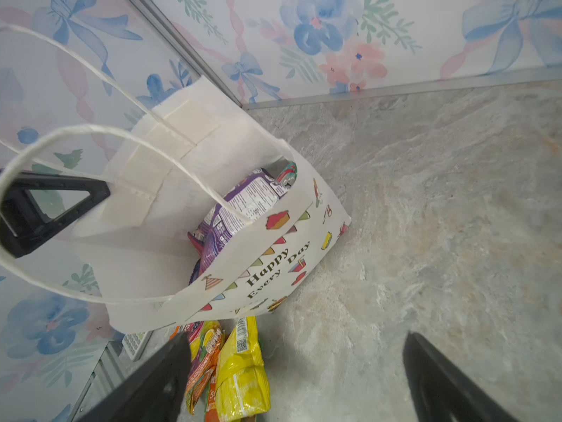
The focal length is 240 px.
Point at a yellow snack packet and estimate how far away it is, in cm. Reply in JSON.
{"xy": [242, 384], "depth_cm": 31.1}
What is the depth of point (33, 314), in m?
0.500
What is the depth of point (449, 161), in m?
0.357
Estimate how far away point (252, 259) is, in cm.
21.7
